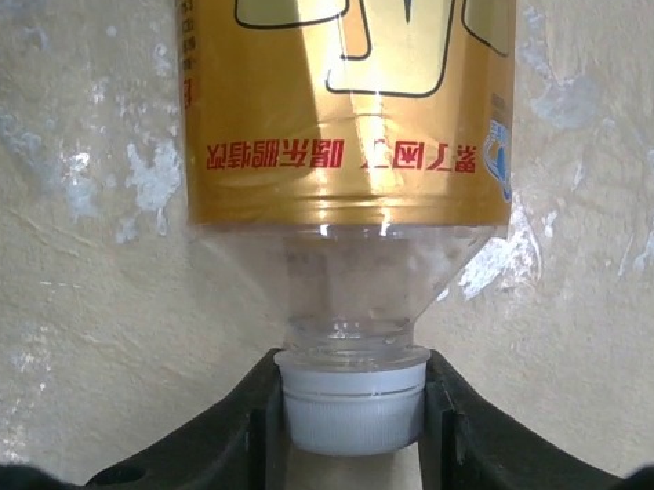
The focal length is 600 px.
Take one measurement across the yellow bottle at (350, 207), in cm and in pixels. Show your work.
Actual size ~ 6.3 cm
Edge pixels: (189, 207), (508, 207)
Size in pixels = 508 - 189 = 319 px
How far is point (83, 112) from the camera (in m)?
0.15
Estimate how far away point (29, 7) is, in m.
0.15
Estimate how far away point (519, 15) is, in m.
0.17
